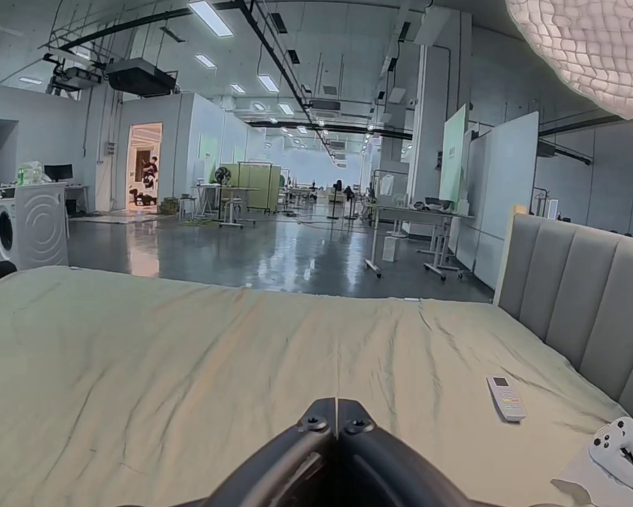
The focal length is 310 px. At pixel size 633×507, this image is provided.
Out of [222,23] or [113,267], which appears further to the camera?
[222,23]

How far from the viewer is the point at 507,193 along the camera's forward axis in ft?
8.556

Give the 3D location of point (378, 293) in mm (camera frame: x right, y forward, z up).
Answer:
(538, 2609, -346)

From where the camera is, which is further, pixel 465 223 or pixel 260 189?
pixel 260 189

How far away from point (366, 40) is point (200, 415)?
760.6 cm

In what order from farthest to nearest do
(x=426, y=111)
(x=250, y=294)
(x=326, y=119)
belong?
1. (x=326, y=119)
2. (x=426, y=111)
3. (x=250, y=294)

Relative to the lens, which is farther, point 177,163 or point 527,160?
point 177,163

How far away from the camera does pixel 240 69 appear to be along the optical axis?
259.26 inches

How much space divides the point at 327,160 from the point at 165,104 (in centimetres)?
414.5

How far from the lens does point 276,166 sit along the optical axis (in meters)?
6.687

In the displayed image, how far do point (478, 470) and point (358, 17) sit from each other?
23.843 feet

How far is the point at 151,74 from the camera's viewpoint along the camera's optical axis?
17.646 feet

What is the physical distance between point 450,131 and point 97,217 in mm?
7017

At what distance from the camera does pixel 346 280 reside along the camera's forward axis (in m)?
2.991

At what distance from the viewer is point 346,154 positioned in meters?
6.893

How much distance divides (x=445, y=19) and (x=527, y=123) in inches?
87.78

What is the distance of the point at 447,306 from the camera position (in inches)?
39.06

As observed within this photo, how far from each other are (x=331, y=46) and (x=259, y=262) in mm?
5852

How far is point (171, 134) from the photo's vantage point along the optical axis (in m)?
6.366

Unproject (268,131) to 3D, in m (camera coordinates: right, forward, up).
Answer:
(-1.185, 7.037, 2.935)

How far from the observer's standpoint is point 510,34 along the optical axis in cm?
457.9

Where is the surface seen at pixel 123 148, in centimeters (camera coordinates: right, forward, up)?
(-476.5, 641.7, 260.5)

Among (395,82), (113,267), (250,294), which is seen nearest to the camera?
(250,294)
